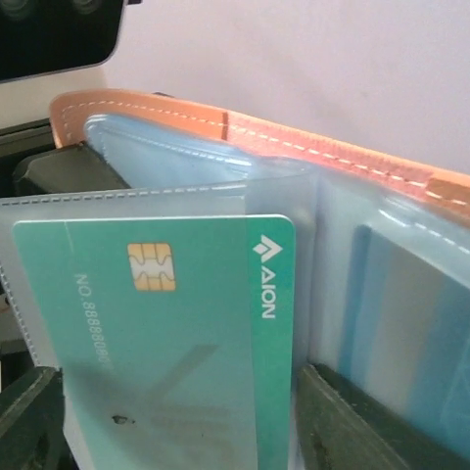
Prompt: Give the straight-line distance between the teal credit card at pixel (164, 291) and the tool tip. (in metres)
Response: 0.027 metres

